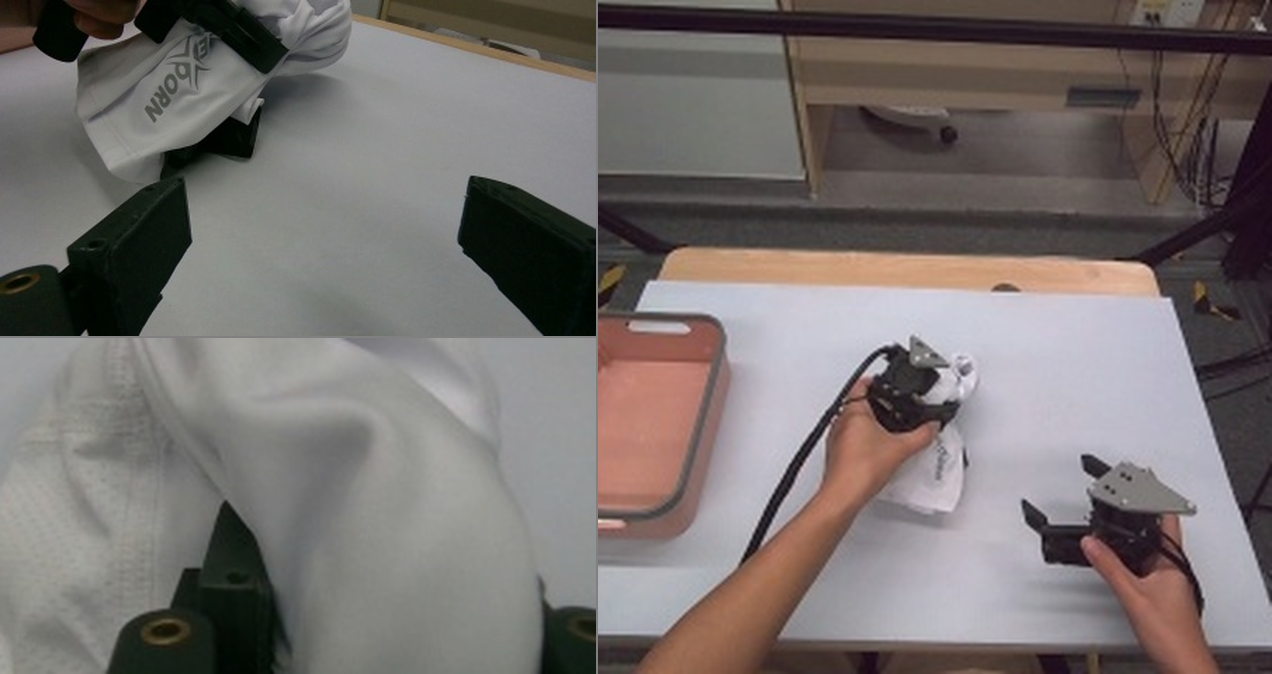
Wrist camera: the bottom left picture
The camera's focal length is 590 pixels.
Q1. how far away is the cloth at 320,423 from the camera in this shot
I need it in millimeters. Tell me briefly.
A1. Looking through the camera, the cloth at 320,423 is about 77 millimeters away.

Q2. Distance of pixel 394,515 from camera < 200 millimeters? Reply YES or NO.
A2. YES

Q3. Are the camera and pixel 361,488 separated by more than 57 millimeters? Reply YES or NO.
A3. YES

Q4. Looking at this photo, what's the depth of pixel 45,553 in millimeters? Tell me briefly.
A4. From the lens, pixel 45,553 is about 111 millimeters away.

Q5. Is pixel 450,490 at less than 100 millimeters from the camera? Reply YES or NO.
A5. YES

Q6. Need the farther of pixel 245,672 and pixel 588,596 from the camera. Tell me briefly.
A6. Of pixel 245,672 and pixel 588,596, the one sitting further away is pixel 588,596.

Q7. What's the distance from my viewpoint to pixel 361,498 in millimeters? Tell me briefly.
A7. Pixel 361,498 is at a depth of 74 millimeters.

